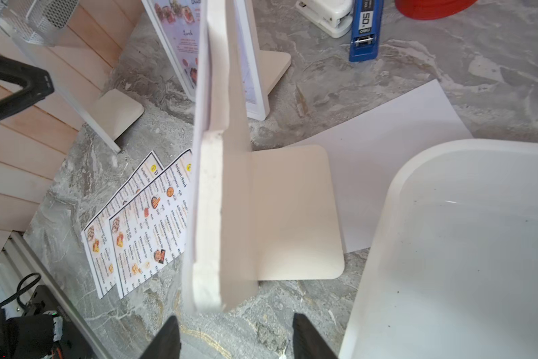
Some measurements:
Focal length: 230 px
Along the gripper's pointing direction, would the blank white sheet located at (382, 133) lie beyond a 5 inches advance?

Yes

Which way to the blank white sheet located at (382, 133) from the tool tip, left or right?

The blank white sheet located at (382, 133)? right.

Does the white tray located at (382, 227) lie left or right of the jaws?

Going by the photo, right.

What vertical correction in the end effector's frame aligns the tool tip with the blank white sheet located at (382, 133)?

Shift 0.036 meters up.

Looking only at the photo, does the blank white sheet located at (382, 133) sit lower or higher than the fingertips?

The blank white sheet located at (382, 133) is higher in the photo.

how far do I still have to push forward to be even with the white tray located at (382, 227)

Close to 0.084 meters.

